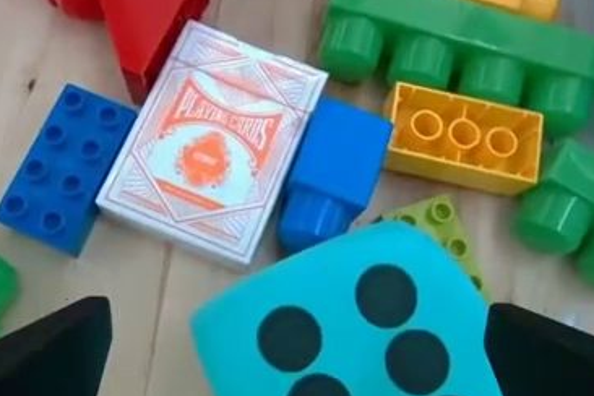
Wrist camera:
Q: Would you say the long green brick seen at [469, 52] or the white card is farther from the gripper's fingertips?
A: the long green brick
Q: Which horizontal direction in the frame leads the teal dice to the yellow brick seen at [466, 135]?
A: right
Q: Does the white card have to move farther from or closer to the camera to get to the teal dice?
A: closer
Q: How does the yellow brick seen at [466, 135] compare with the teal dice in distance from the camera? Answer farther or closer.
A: farther
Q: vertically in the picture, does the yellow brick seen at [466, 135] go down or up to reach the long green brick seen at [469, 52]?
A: up
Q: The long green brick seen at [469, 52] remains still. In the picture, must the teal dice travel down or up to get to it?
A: up
